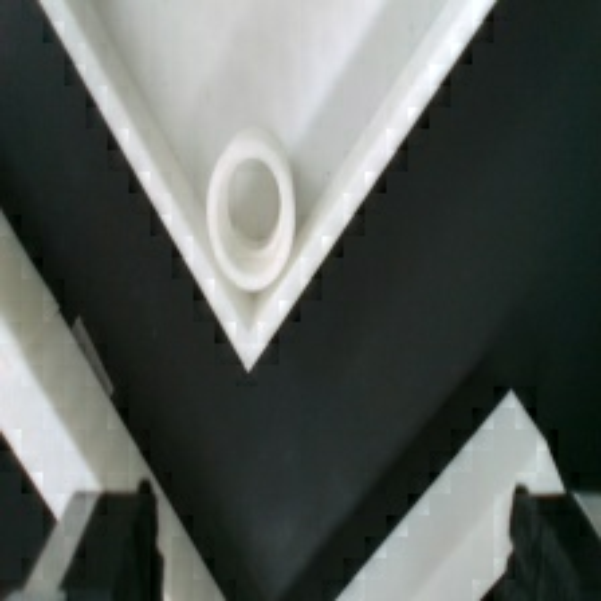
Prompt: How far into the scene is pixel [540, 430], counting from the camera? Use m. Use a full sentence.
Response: The estimated depth of pixel [540, 430] from the camera is 0.209 m.

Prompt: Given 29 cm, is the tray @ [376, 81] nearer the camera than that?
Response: Yep.

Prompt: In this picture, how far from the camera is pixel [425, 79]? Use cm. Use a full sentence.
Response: Pixel [425, 79] sits 14.5 cm from the camera.

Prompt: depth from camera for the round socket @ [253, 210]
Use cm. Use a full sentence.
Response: Along the camera's viewing axis, the round socket @ [253, 210] is 18.2 cm out.

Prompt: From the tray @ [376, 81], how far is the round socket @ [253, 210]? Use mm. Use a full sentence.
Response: The 3D distance between the tray @ [376, 81] and the round socket @ [253, 210] comes to 60 mm.

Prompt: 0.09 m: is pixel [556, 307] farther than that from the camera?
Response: Yep.

